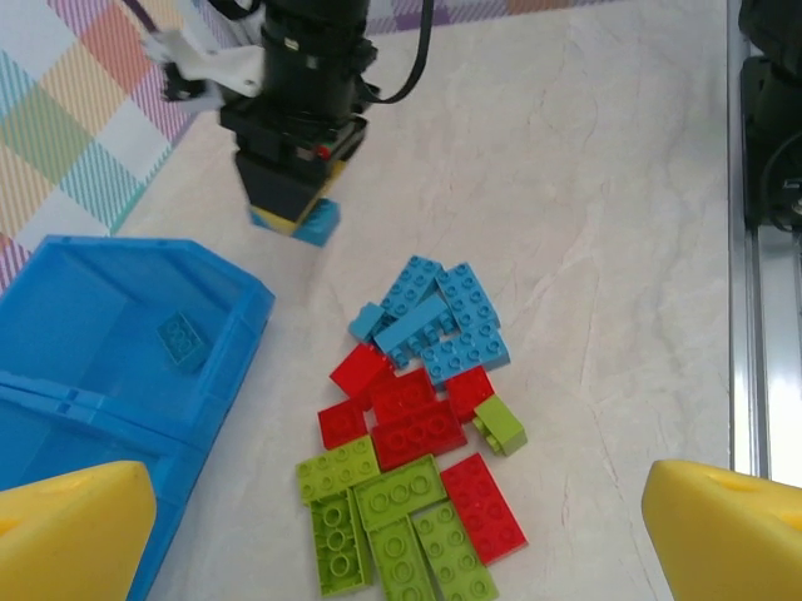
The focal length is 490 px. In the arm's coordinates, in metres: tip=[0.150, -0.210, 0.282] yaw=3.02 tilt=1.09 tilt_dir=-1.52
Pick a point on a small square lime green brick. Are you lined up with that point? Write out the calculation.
Small square lime green brick: pixel (499, 426)
Spot straight below the gripper: (533, 594)
Offset right in the image ≈ -0.005 m
Offset up in the image ≈ 0.097 m
Image right, in the arm's axes = (cos(yaw), sin(yaw)) = (cos(3.02), sin(3.02)) = (-0.993, 0.121)
Image up, in the arm's axes = (-sin(yaw), cos(yaw)) = (-0.121, -0.993)
Move = offset right * image right + offset up * image up = -0.005 * (-0.993, 0.121) + 0.097 * (-0.121, -0.993) = (-0.007, -0.097) m
New position = tip + move = (0.150, -0.210) + (-0.007, -0.097) = (0.143, -0.307) m
Distance to move = sqrt((-0.007)^2 + (-0.097)^2) = 0.097 m
Lined up (within 0.02 m)? 0.097 >= 0.02, so no
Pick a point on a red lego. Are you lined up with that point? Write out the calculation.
Red lego: pixel (494, 531)
Spot straight below the gripper: (533, 594)
Offset right in the image ≈ -0.017 m
Offset up in the image ≈ 0.034 m
Image right, in the arm's axes = (cos(yaw), sin(yaw)) = (cos(3.02), sin(3.02)) = (-0.993, 0.121)
Image up, in the arm's axes = (-sin(yaw), cos(yaw)) = (-0.121, -0.993)
Move = offset right * image right + offset up * image up = -0.017 * (-0.993, 0.121) + 0.034 * (-0.121, -0.993) = (0.013, -0.036) m
New position = tip + move = (0.150, -0.210) + (0.013, -0.036) = (0.163, -0.246) m
Distance to move = sqrt(0.013^2 + (-0.036)^2) = 0.038 m
Lined up (within 0.02 m)? 0.038 >= 0.02, so no
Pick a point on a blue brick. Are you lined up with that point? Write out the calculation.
Blue brick: pixel (480, 344)
Spot straight below the gripper: (533, 594)
Offset right in the image ≈ -0.011 m
Offset up in the image ≈ 0.168 m
Image right, in the arm's axes = (cos(yaw), sin(yaw)) = (cos(3.02), sin(3.02)) = (-0.993, 0.121)
Image up, in the arm's axes = (-sin(yaw), cos(yaw)) = (-0.121, -0.993)
Move = offset right * image right + offset up * image up = -0.011 * (-0.993, 0.121) + 0.168 * (-0.121, -0.993) = (-0.009, -0.168) m
New position = tip + move = (0.150, -0.210) + (-0.009, -0.168) = (0.141, -0.378) m
Distance to move = sqrt((-0.009)^2 + (-0.168)^2) = 0.168 m
Lined up (within 0.02 m)? 0.168 >= 0.02, so no
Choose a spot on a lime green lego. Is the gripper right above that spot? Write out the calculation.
Lime green lego: pixel (464, 579)
Spot straight below the gripper: (533, 594)
Offset right in the image ≈ -0.041 m
Offset up in the image ≈ 0.009 m
Image right, in the arm's axes = (cos(yaw), sin(yaw)) = (cos(3.02), sin(3.02)) = (-0.993, 0.121)
Image up, in the arm's axes = (-sin(yaw), cos(yaw)) = (-0.121, -0.993)
Move = offset right * image right + offset up * image up = -0.041 * (-0.993, 0.121) + 0.009 * (-0.121, -0.993) = (0.040, -0.014) m
New position = tip + move = (0.150, -0.210) + (0.040, -0.014) = (0.190, -0.224) m
Distance to move = sqrt(0.040^2 + (-0.014)^2) = 0.042 m
Lined up (within 0.02 m)? 0.042 >= 0.02, so no
